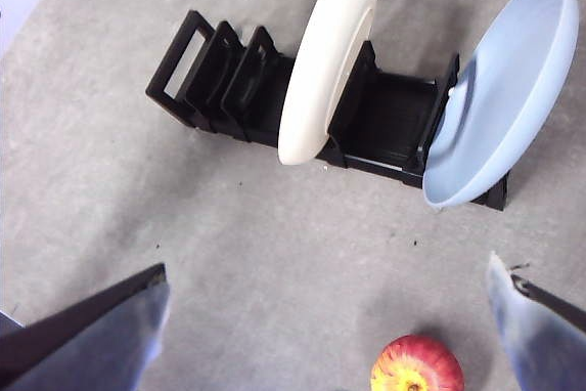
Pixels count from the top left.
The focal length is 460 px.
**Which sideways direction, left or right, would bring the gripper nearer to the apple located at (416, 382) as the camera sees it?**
right

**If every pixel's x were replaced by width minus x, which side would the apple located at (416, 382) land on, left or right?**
left

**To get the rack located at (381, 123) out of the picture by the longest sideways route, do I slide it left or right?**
left

